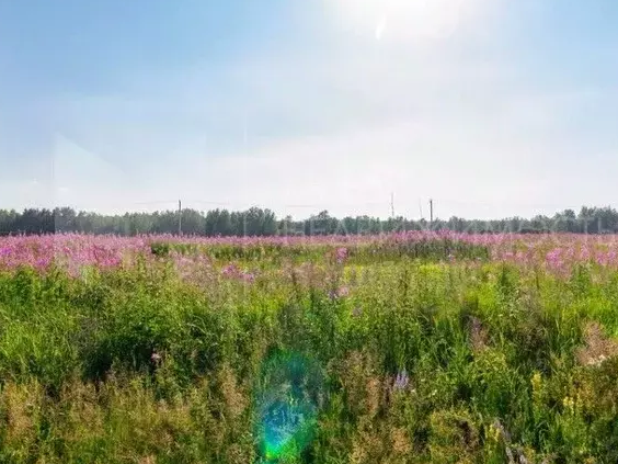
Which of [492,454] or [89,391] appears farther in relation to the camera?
[89,391]

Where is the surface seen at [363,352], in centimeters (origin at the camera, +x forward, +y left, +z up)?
(475, -43, -94)

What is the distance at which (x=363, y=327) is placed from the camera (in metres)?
5.25

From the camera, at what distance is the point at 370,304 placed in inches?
218

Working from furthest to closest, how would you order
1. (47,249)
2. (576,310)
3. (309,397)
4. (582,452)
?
1. (47,249)
2. (576,310)
3. (309,397)
4. (582,452)

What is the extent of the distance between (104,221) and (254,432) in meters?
26.8

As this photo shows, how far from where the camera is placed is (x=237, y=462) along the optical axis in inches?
139

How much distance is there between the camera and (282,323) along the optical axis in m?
5.46

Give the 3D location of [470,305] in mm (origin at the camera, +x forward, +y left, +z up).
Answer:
(5730, -1545, -701)

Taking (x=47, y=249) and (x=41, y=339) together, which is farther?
(x=47, y=249)

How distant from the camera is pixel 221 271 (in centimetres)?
786

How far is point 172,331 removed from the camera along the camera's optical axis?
5270 mm

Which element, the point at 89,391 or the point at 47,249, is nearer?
the point at 89,391

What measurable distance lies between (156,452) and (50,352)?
6.44ft

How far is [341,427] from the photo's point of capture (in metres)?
3.95

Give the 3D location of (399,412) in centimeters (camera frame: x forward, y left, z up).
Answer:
(402, -60, -119)

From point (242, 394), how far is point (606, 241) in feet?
34.3

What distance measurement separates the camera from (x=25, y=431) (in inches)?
161

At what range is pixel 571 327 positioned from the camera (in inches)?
201

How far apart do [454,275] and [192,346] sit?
10.9 feet

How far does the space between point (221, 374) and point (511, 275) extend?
162 inches

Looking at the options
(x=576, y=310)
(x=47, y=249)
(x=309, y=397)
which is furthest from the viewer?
(x=47, y=249)

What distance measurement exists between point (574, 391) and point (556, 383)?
0.15 metres
